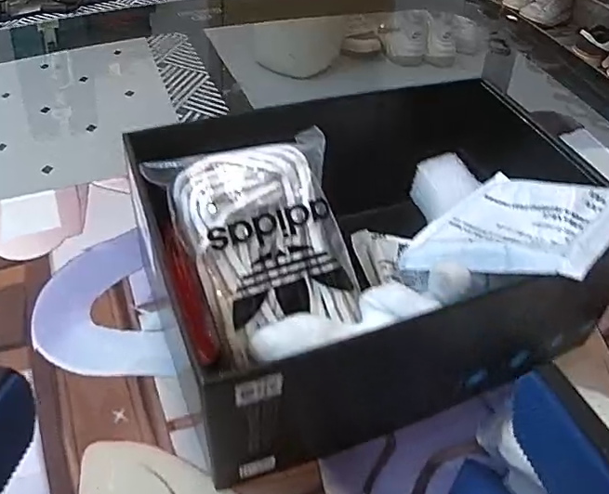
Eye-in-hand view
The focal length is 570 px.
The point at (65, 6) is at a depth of 1.600 m.
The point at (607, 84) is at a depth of 0.467 m.
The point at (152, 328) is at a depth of 0.238 m.
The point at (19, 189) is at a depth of 0.305 m.
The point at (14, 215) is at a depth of 0.281 m.
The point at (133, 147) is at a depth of 0.210 m.
